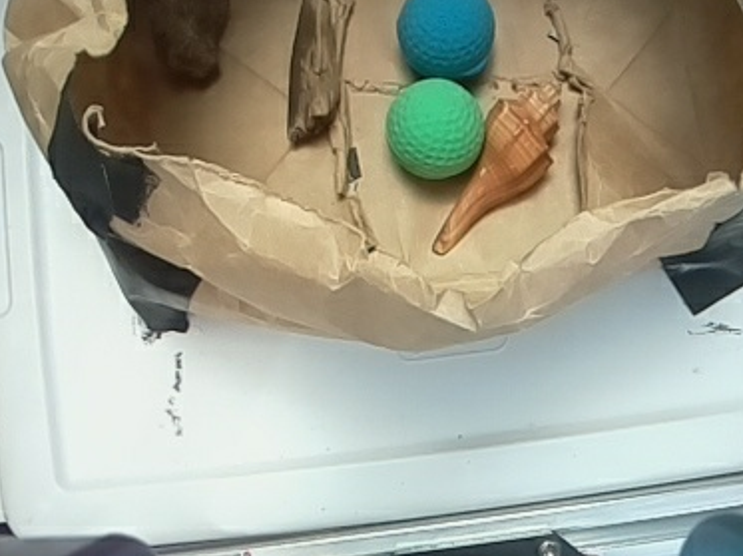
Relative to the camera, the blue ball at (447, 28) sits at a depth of 10.2 inches.
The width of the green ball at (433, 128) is 1.6 inches.
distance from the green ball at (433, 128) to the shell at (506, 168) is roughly 1.4 inches
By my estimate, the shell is 10.5 inches from the camera.
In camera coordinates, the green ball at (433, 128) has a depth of 10.0 inches.
